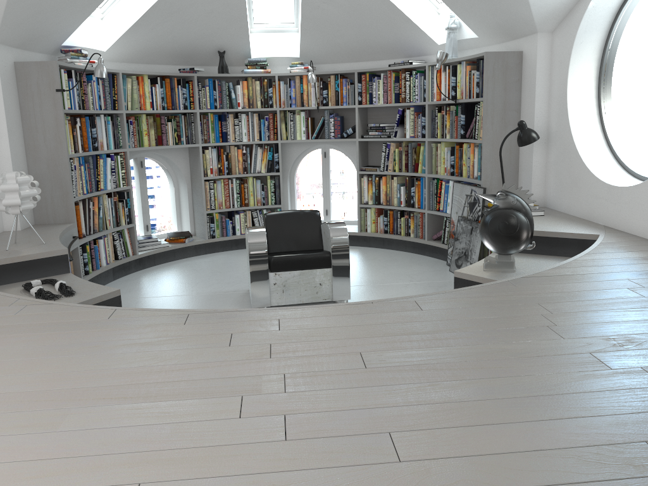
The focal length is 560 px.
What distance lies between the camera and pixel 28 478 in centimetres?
134

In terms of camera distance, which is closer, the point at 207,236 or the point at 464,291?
the point at 464,291

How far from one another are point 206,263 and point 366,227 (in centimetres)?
192

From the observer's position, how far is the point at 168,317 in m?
2.42

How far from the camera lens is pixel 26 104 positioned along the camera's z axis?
15.4 ft

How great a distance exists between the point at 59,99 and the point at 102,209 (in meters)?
1.21

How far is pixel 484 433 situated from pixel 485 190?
152 inches

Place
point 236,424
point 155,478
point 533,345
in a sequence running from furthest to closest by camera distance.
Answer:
point 533,345, point 236,424, point 155,478

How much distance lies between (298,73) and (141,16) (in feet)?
6.05

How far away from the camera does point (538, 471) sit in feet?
4.28

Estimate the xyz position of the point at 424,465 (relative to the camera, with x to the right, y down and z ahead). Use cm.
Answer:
(24, 57, 134)

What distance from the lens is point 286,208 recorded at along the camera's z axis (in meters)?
7.15

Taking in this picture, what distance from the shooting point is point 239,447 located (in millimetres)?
1437

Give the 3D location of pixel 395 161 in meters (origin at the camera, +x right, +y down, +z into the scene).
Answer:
(0.81, -0.73, 6.32)

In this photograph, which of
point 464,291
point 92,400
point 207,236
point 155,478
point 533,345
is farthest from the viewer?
point 207,236

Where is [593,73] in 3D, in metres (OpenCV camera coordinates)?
(2.17, -1.22, 4.50)

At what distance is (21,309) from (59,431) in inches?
49.8

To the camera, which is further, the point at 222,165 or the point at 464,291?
the point at 222,165

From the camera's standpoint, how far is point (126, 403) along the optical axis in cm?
168

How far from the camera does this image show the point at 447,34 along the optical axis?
221 inches

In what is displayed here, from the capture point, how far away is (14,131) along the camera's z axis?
457 centimetres

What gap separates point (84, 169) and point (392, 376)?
4.21 m

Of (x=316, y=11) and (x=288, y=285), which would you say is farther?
(x=316, y=11)
